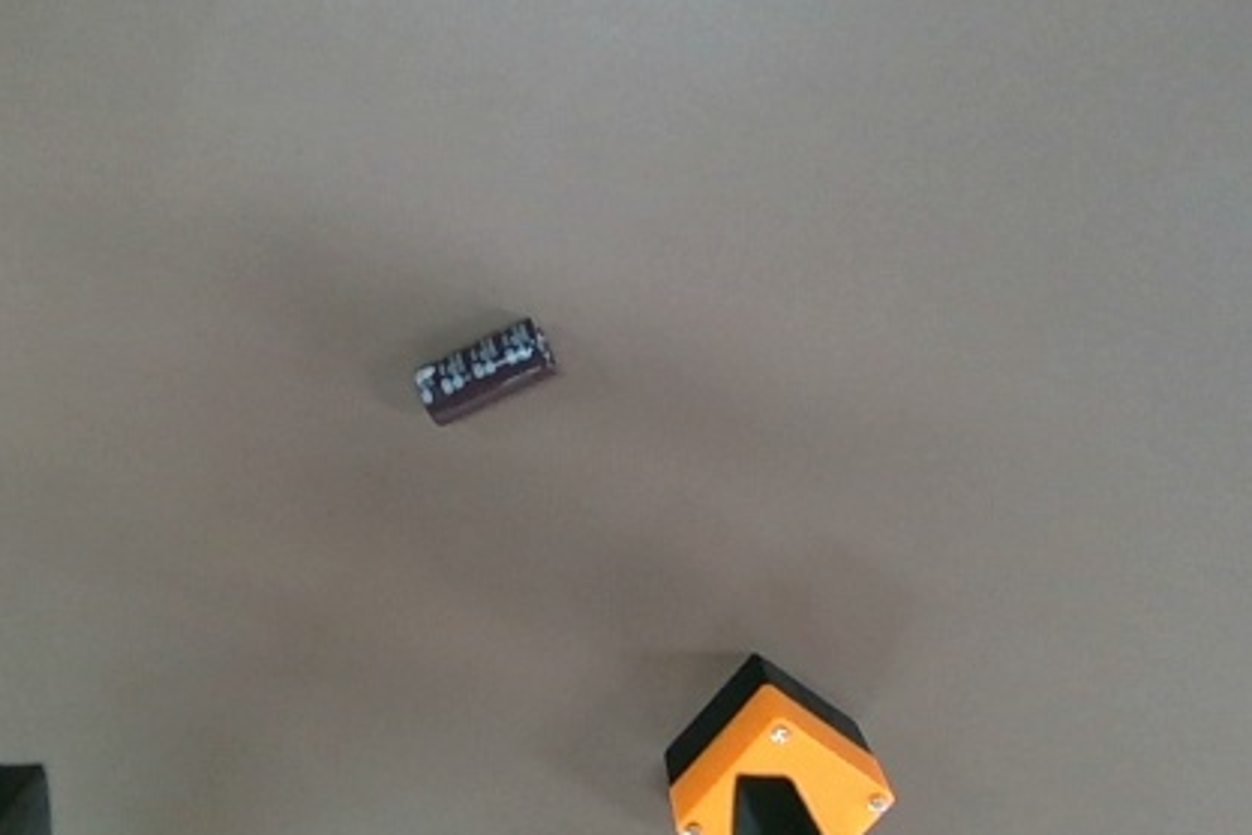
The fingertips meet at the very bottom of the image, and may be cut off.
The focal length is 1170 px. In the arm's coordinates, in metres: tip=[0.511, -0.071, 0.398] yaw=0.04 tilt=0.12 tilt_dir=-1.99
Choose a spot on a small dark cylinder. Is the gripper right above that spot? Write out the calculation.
Small dark cylinder: pixel (487, 370)
Spot straight below the gripper: (493, 314)
Gap right in the image: about -0.002 m
Gap up in the image: about -0.022 m
Image right, in the arm's axes = (cos(yaw), sin(yaw)) = (cos(0.04), sin(0.04)) = (0.999, 0.040)
Image up, in the arm's axes = (-sin(yaw), cos(yaw)) = (-0.040, 0.999)
Move = gap right * image right + gap up * image up = -0.002 * (0.999, 0.040) + (-0.022) * (-0.040, 0.999) = (-0.001, -0.022) m
New position = tip + move = (0.511, -0.071) + (-0.001, -0.022) = (0.510, -0.093) m
Distance to move = sqrt((-0.001)^2 + (-0.022)^2) = 0.022 m
Lined up (within 0.02 m)? 0.022 >= 0.02, so no
